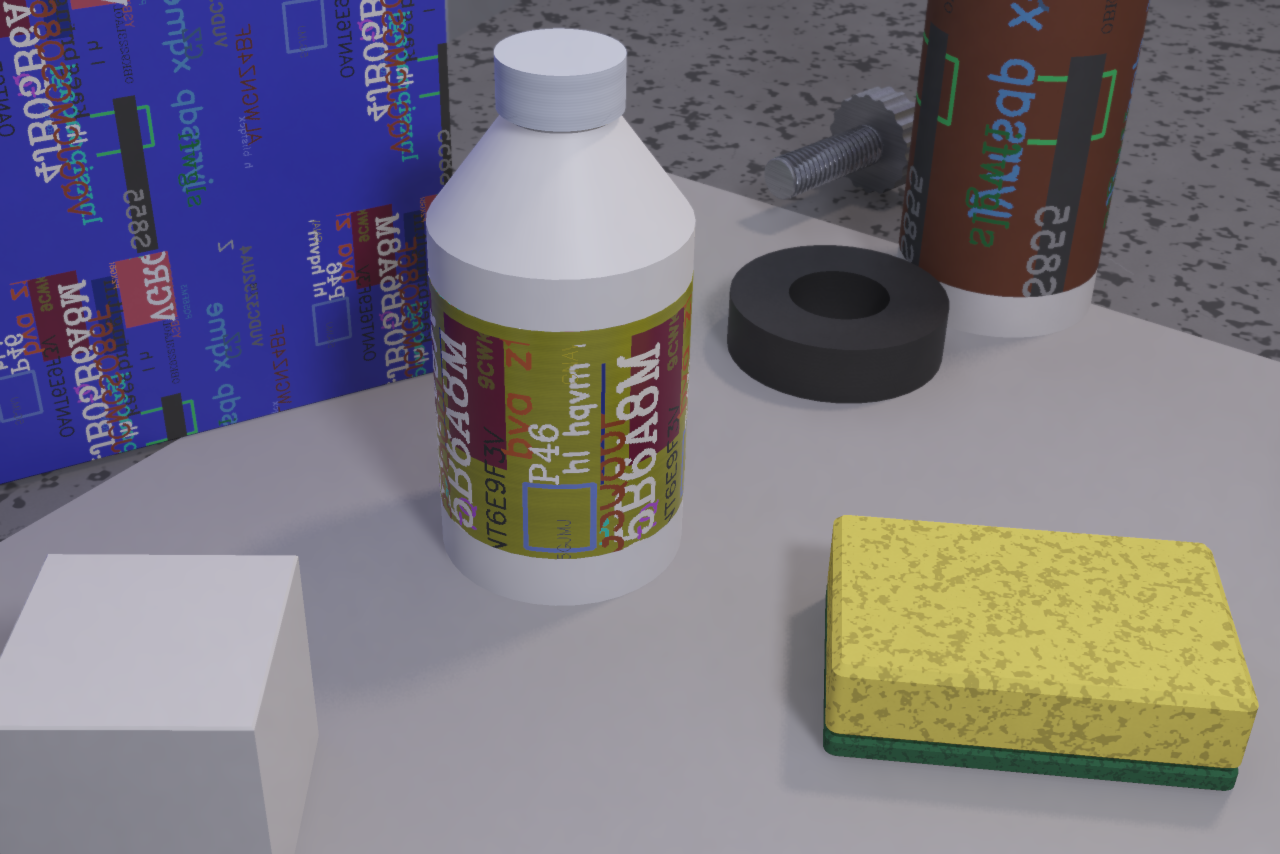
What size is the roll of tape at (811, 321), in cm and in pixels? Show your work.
True size ≈ 6.7 cm
Endpoints: (728, 313), (945, 335)
Size in the image = √((945 - 728)² + (335 - 313)²) = 218 px
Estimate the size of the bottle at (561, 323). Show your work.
True size ≈ 14.2 cm
Endpoints: (561, 29), (561, 605)
Size in the image = 605 - 29 = 576 px
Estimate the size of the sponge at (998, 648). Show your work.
True size ≈ 9.3 cm
Endpoints: (825, 634), (1247, 669)
Size in the image = √((1247 - 825)² + (669 - 634)²) = 423 px
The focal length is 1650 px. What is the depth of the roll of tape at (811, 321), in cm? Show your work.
Distance from the camera = focal length · true size / size in the image = 1650 · 6.7 / 218 = 50.7 cm
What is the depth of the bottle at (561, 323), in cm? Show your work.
Distance from the camera = focal length · true size / size in the image = 1650 · 14.2 / 576 = 40.7 cm
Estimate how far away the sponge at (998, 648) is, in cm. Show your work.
Distance from the camera = focal length · true size / size in the image = 1650 · 9.3 / 423 = 36.3 cm
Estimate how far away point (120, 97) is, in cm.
42.1
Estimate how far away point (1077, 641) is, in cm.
37.1
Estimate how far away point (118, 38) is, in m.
0.413
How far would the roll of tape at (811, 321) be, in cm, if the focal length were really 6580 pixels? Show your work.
Distance from the camera = focal length · true size / size in the image = 6580 · 6.7 / 218 = 202.2 cm
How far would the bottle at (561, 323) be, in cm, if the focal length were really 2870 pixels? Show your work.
Distance from the camera = focal length · true size / size in the image = 2870 · 14.2 / 576 = 70.8 cm
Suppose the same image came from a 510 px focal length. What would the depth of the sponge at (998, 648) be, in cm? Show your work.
Distance from the camera = focal length · true size / size in the image = 510 · 9.3 / 423 = 11.2 cm
